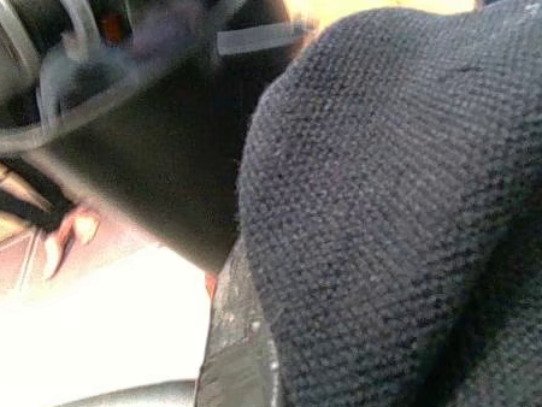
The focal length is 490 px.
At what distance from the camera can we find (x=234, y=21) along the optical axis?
0.305m

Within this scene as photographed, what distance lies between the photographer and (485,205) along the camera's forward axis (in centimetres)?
5.3

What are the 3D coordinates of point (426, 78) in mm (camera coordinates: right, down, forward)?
(20, -16, 61)

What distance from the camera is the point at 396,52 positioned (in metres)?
0.065

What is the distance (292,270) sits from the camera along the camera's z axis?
0.061 metres

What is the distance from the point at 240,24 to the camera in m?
0.310

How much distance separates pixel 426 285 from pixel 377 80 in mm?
28

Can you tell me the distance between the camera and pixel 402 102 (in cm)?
6.1

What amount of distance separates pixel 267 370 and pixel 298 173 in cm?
2.6

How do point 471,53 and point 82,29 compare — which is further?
point 82,29

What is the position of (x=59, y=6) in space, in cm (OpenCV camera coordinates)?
(-11.1, -10.4, 26.2)

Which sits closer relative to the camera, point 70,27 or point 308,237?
point 308,237

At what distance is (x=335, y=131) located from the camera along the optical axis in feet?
0.208

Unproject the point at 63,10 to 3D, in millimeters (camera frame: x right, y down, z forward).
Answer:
(-110, -103, 265)

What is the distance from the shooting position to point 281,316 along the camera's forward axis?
0.061 metres

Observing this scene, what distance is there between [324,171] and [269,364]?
2.7 centimetres

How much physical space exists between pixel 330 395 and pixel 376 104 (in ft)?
0.120

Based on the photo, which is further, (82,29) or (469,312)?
(82,29)

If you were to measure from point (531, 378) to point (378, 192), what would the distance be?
2.8cm

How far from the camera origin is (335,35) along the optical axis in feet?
0.219
